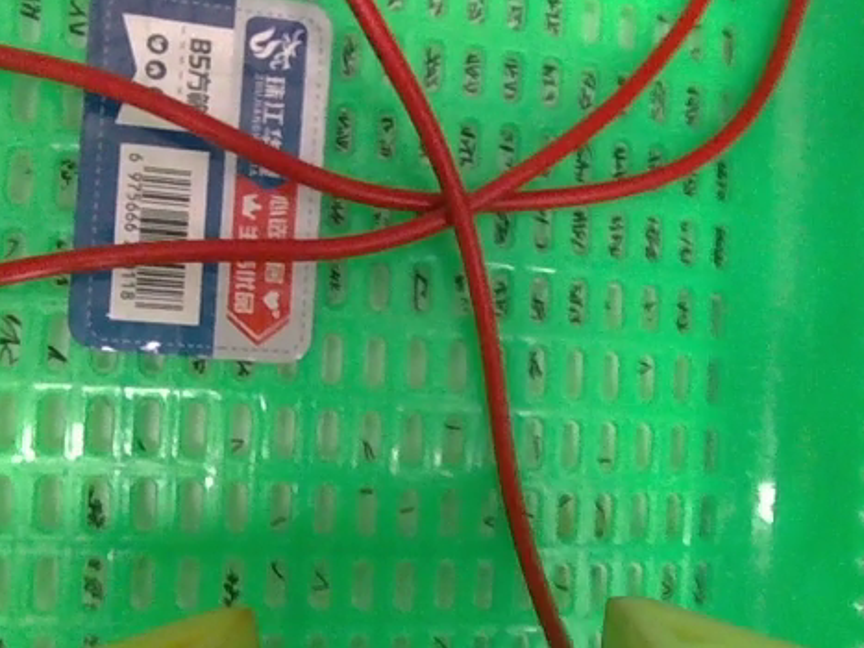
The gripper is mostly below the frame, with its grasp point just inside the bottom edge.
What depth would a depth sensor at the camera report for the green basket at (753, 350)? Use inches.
5

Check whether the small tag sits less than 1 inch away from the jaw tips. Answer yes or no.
no

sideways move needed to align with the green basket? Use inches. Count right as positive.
2

